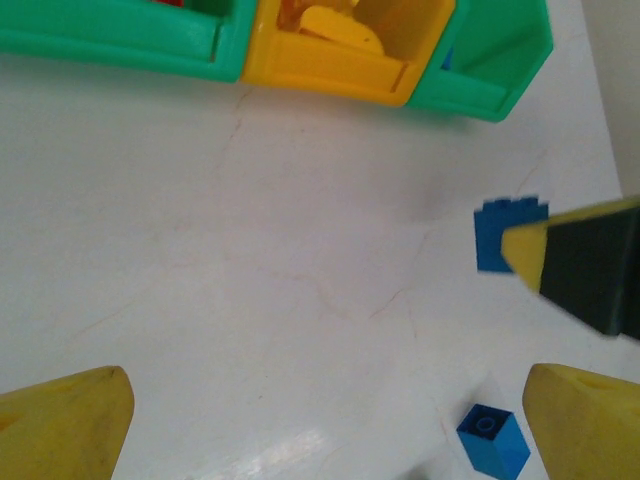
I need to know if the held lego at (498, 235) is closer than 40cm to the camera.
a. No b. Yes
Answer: b.
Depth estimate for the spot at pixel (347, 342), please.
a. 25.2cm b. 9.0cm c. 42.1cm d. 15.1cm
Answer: a.
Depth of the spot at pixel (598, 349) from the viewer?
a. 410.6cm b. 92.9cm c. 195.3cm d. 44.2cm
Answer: d.
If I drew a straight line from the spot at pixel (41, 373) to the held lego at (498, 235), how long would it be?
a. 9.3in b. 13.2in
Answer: a.
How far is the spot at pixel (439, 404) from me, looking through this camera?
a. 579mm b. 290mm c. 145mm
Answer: b.
